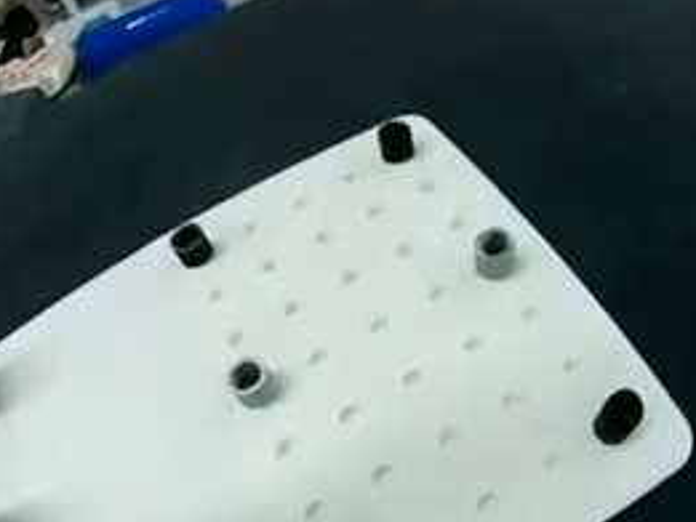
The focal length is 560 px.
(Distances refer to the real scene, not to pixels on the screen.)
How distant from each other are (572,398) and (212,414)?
4.04 inches

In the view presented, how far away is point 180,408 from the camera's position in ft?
0.53

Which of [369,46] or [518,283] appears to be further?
[369,46]

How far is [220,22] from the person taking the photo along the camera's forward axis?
12.81 inches

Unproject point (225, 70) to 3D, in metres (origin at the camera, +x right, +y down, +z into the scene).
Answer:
(-0.063, -0.104, 0.285)

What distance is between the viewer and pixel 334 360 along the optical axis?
16.0cm

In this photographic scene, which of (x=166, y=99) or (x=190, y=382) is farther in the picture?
(x=166, y=99)

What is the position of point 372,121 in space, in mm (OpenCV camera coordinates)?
(10, -60, 233)

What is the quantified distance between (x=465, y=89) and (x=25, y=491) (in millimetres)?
233

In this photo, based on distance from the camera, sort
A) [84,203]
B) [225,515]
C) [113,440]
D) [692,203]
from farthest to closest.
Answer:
[84,203] → [692,203] → [113,440] → [225,515]

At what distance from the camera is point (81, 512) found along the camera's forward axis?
145 millimetres

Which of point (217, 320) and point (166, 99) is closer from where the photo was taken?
point (217, 320)

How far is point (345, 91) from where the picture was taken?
0.25 metres

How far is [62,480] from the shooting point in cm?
15.3

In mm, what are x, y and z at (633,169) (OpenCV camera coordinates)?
(107, -40, 194)

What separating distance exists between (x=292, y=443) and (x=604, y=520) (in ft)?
0.28

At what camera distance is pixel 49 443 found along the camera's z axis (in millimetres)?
162

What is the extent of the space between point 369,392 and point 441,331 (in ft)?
0.09

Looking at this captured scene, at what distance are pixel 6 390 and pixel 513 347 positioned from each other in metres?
0.18

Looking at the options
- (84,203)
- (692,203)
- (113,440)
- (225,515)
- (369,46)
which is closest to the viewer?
(225,515)

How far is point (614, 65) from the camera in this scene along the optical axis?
23.5cm

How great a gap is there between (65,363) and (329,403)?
0.10 metres

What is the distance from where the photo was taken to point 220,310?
0.587ft
